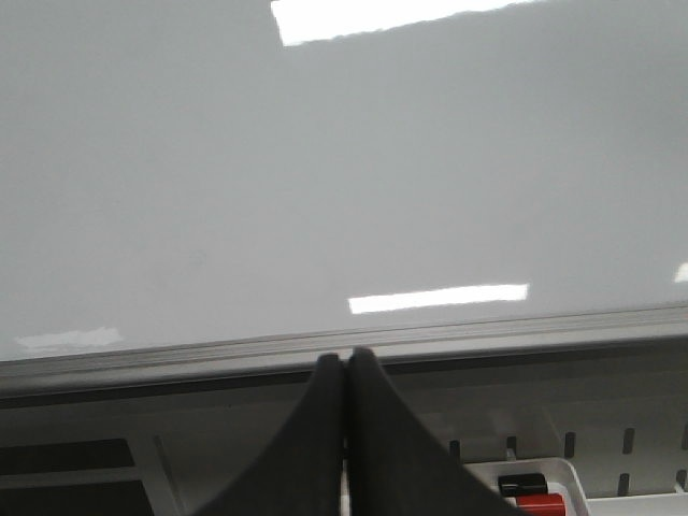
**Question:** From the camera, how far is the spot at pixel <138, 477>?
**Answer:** About 38.8 centimetres.

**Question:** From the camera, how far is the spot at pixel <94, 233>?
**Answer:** About 32.5 centimetres.

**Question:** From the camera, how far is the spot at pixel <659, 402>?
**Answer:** About 34.7 centimetres.

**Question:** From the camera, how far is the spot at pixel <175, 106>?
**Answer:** About 32.9 centimetres.

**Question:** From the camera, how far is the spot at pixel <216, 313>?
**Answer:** About 31.0 centimetres.

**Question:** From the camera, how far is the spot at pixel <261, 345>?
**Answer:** About 30.4 centimetres.

